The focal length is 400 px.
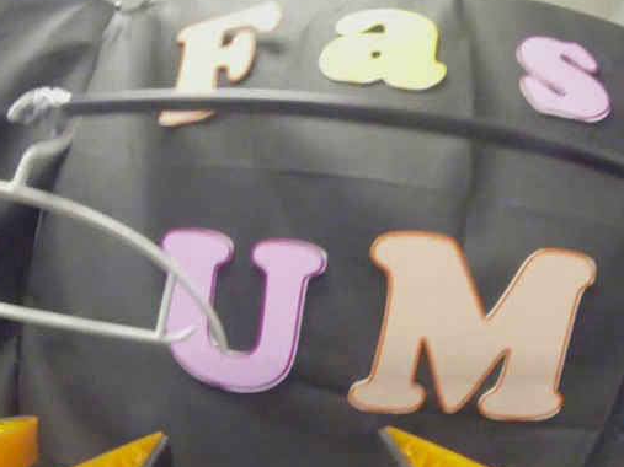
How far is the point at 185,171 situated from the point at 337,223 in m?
0.306

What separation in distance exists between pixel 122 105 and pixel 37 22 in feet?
2.671

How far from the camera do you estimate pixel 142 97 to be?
242 mm

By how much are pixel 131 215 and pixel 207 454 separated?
50.8 centimetres

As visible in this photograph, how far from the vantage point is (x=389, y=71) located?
66.4 cm

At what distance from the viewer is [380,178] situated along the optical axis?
600mm

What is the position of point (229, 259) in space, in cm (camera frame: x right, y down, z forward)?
(-13.4, 4.8, 62.7)

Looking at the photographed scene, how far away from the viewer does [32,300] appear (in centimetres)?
66.2

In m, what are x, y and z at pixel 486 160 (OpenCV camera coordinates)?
(0.284, -0.140, 0.586)

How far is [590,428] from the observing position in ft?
1.442

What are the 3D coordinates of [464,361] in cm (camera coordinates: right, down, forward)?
(22.7, 20.5, 51.4)

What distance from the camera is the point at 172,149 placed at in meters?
0.708

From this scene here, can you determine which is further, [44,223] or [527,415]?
[44,223]

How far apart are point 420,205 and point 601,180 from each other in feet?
1.131

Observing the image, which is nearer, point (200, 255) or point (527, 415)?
point (527, 415)

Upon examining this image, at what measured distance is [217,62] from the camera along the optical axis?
2.456 ft

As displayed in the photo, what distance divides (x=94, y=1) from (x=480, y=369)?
134.3 cm

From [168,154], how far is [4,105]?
39.4 cm

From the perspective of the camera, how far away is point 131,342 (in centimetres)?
60.9

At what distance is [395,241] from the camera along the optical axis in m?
0.557
